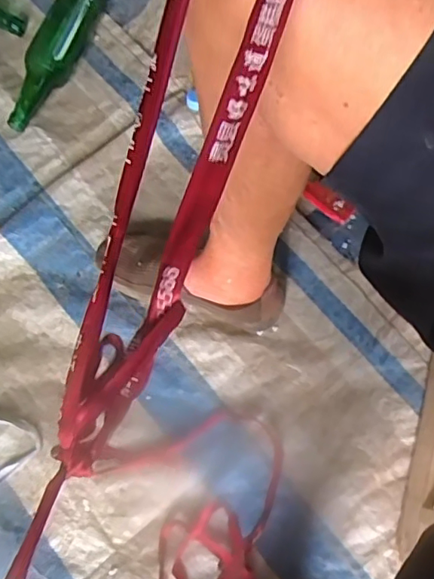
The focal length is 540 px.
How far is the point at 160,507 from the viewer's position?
0.702 m

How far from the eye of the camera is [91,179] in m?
0.864

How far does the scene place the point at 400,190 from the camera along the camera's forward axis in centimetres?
37.7

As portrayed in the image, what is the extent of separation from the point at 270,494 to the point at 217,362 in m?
0.193

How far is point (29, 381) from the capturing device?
2.544 ft

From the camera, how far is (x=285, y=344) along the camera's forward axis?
29.80 inches

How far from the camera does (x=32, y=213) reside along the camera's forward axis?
84.6 centimetres

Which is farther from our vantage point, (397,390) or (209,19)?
(397,390)

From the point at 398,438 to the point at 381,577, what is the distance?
0.177 m

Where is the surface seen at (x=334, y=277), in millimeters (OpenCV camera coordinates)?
(170, -17, 778)

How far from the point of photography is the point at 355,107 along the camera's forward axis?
0.352 metres

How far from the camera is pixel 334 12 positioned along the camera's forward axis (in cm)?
31.7

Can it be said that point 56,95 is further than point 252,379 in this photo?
Yes

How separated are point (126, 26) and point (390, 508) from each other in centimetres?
87.3

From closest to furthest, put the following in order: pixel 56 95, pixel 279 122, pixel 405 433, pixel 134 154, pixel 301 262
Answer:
pixel 134 154, pixel 279 122, pixel 405 433, pixel 301 262, pixel 56 95

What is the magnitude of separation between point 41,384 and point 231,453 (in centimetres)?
28.5

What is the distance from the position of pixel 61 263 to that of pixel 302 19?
0.589m

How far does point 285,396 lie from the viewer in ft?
2.365

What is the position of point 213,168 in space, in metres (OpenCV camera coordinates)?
(-0.001, -0.059, 0.279)

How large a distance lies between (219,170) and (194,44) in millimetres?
163

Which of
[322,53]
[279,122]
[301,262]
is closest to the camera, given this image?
[322,53]

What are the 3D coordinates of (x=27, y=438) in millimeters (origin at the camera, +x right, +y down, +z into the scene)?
(-257, 204, 746)

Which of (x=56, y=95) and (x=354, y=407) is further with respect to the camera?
(x=56, y=95)
